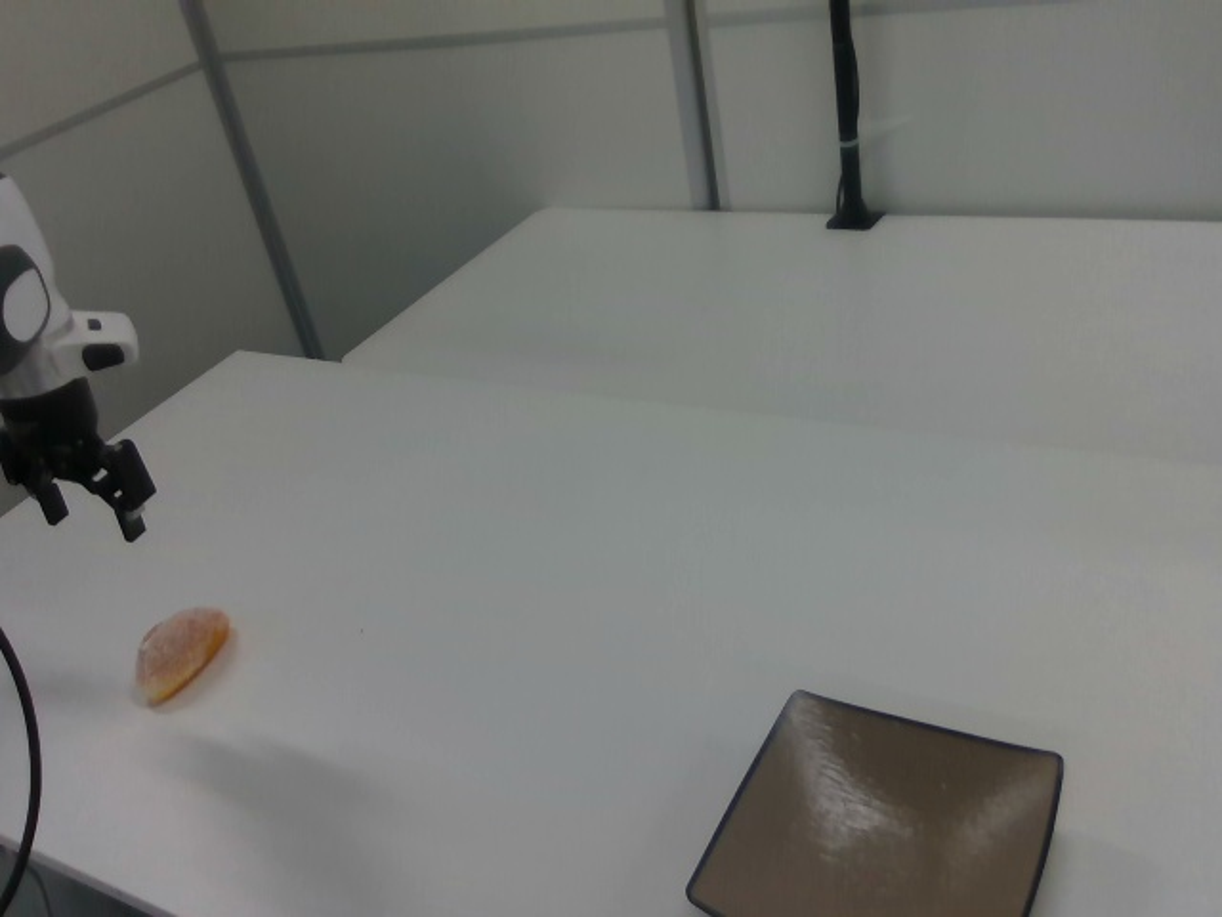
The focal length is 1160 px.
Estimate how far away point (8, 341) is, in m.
0.867
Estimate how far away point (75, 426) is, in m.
1.015
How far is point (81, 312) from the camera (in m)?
1.025
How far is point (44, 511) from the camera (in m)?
1.103
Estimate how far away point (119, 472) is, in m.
1.027
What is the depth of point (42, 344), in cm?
96.1
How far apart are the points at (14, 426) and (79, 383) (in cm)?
6.5
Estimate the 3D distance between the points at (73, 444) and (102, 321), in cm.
11.2
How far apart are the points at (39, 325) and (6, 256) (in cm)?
5.6
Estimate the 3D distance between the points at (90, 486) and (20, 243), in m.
0.232
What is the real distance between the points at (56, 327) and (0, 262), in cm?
10.4
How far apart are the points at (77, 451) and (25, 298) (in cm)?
18.7
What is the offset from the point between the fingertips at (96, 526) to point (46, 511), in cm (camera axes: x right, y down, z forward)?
-4.5, -1.5, -0.4
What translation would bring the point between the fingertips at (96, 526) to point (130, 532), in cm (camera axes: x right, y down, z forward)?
4.4, 0.4, -2.6
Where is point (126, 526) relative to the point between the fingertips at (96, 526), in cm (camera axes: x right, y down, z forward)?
4.2, -0.2, -3.2
